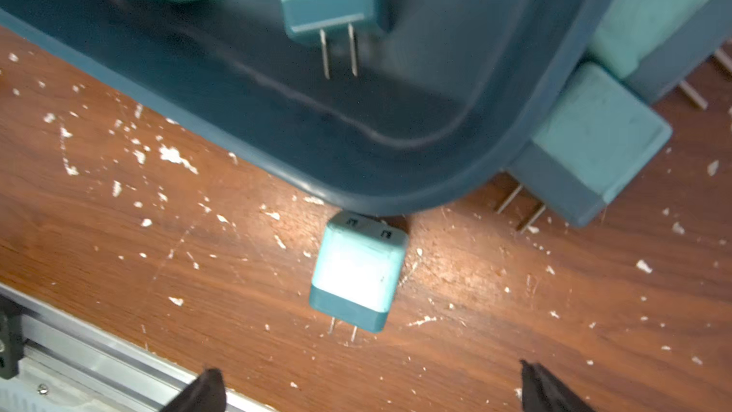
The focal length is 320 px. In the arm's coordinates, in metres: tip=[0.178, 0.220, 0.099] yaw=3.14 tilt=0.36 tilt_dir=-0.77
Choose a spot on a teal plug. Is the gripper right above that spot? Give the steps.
Teal plug: at (362, 252)
Going straight down, the gripper lands at: (406, 269)
Gap right in the picture ≈ -0.017 m
Gap up in the picture ≈ 0.017 m
Picture right, in the arm's axes = (cos(yaw), sin(yaw)) = (cos(3.14), sin(3.14)) = (-1.000, 0.002)
Picture up, in the arm's axes = (-sin(yaw), cos(yaw)) = (-0.002, -1.000)
Move = gap right · picture right + gap up · picture up = -0.017 · (-1.000, 0.002) + 0.017 · (-0.002, -1.000) = (0.017, -0.017) m
Target = tip + move = (0.178, 0.220) + (0.017, -0.017) = (0.195, 0.203) m
Distance to move = √(0.017² + (-0.017)²) = 0.024 m
Lined up (within 0.02 m)? 0.024 ≥ 0.02, so no
